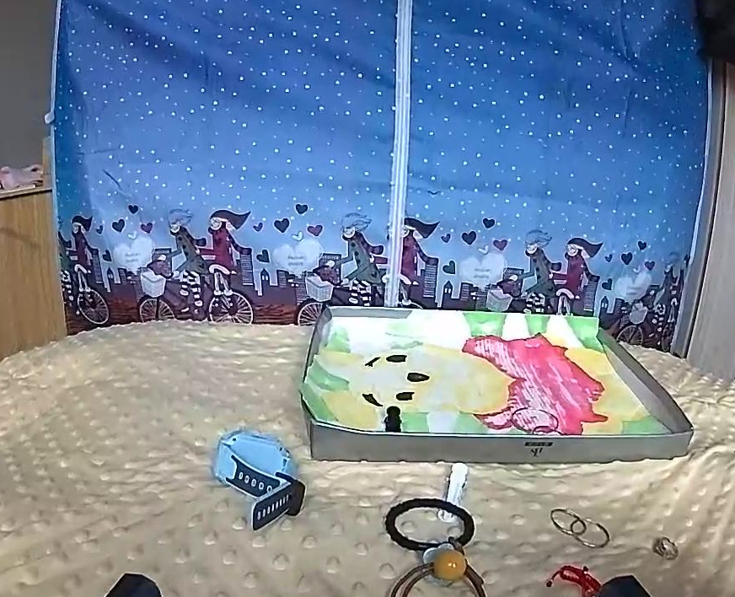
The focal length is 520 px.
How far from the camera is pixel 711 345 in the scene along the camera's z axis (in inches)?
48.40

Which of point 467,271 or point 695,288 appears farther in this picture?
point 695,288

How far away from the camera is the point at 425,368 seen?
1.771ft

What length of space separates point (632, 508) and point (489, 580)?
0.533 feet

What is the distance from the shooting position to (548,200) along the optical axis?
1047mm

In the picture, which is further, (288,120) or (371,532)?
(288,120)

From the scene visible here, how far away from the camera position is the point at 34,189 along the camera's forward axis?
1197 millimetres

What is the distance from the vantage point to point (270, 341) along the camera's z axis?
0.61 metres

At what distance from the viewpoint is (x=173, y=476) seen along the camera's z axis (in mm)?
338

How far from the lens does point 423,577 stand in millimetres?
257

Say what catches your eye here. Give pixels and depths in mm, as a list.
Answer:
- blue zip-up fabric wardrobe [304,99]: 1007 mm
- small wooden cabinet [5,276]: 1224 mm
- bed [51,486]: 314 mm

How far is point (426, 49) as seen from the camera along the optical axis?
99.0 centimetres

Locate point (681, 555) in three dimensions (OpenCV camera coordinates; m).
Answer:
(0.231, 0.171, 0.292)

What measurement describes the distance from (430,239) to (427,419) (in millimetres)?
658

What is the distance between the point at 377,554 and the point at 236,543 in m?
0.08

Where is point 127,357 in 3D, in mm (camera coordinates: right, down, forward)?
(-258, 53, 516)

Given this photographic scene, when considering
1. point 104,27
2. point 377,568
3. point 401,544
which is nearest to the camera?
point 377,568

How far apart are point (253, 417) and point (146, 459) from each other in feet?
0.35
